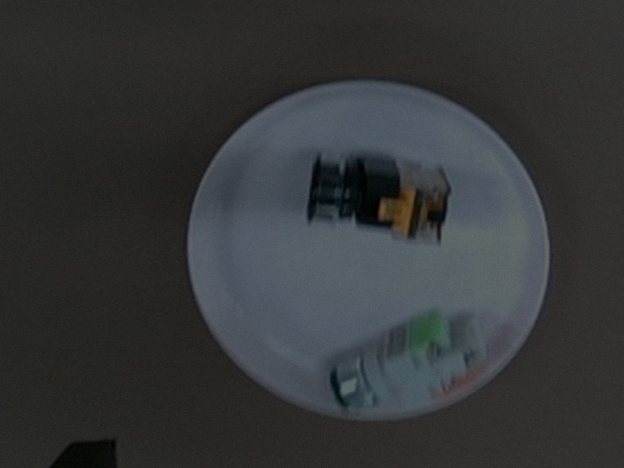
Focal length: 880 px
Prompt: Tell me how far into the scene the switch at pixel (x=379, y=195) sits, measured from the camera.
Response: about 41.4cm

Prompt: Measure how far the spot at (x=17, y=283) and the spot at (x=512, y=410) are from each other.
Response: about 28.0cm

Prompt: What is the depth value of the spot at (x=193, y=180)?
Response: about 46.7cm

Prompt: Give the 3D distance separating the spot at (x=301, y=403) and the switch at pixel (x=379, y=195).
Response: about 13.6cm

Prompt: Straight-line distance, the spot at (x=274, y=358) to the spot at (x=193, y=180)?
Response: about 10.6cm

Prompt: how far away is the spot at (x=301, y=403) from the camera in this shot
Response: about 48.9cm

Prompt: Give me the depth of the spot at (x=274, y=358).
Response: about 49.0cm

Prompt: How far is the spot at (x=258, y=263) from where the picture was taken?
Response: about 47.5cm

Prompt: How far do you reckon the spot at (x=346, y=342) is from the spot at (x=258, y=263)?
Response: about 6.5cm

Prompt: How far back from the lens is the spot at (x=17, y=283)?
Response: about 50.4cm

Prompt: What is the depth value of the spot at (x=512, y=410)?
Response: about 49.2cm

